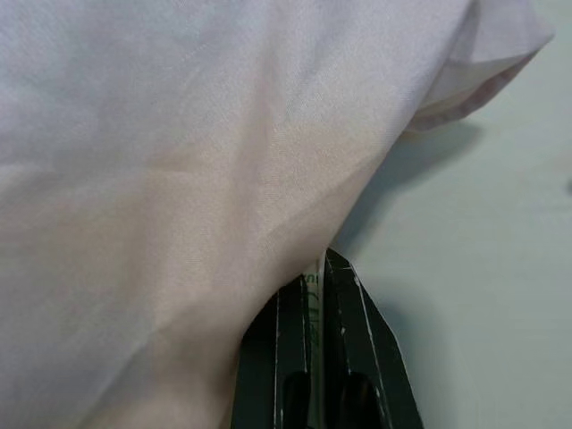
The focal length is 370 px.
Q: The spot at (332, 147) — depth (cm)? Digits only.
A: 8.1
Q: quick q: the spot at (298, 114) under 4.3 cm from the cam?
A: no
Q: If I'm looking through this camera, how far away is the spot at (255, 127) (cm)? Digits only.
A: 8.6
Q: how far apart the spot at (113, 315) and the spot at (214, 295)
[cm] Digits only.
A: 2.3
